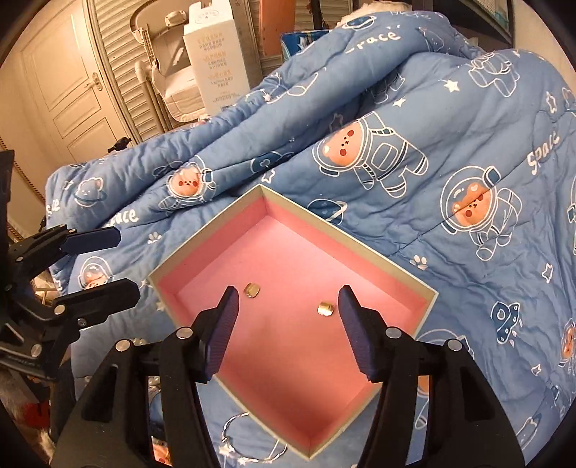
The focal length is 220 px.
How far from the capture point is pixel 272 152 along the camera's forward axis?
0.243 meters

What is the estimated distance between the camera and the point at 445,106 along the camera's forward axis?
0.422 feet

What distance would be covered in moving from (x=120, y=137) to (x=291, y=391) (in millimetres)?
2176

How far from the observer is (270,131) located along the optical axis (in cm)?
22.3

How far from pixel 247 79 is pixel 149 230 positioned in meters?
0.368

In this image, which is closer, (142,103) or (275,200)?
(275,200)

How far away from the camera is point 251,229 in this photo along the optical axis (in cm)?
25.4

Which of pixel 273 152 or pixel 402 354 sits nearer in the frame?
pixel 402 354

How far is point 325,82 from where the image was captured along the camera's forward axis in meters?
0.194

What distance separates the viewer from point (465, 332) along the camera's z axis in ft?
0.475

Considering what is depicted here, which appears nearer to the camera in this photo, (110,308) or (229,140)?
(110,308)

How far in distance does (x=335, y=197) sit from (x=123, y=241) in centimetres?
27.9

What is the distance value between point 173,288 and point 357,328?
0.191 meters

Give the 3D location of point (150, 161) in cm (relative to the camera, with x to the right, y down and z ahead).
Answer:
(-18.3, -9.4, 24.4)

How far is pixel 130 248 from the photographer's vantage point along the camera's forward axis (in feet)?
0.782

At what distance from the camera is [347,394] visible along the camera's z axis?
0.140 m

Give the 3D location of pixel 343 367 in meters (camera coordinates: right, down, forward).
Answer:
(0.047, 0.112, 0.155)
